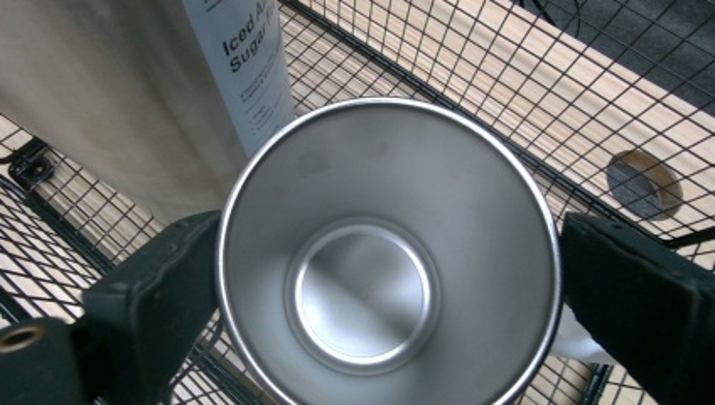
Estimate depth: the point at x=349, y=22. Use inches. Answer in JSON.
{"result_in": 10}
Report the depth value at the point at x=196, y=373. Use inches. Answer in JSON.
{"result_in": 7}
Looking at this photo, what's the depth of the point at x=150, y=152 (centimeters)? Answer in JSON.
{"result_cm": 10}
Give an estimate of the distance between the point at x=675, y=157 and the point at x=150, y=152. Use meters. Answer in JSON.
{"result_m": 0.31}
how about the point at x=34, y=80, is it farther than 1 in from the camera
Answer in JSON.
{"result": true}
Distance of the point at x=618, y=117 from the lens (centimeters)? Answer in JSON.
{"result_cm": 25}
